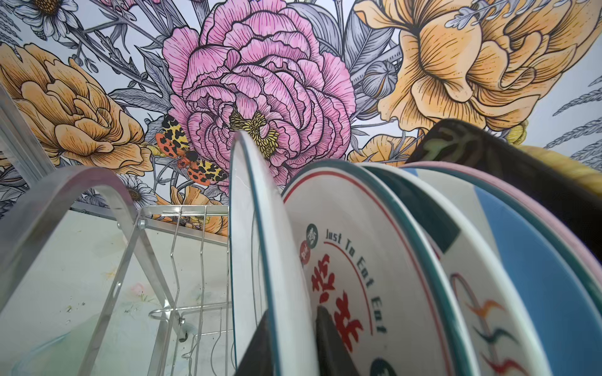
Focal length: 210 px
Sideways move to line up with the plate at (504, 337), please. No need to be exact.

7 centimetres to the right

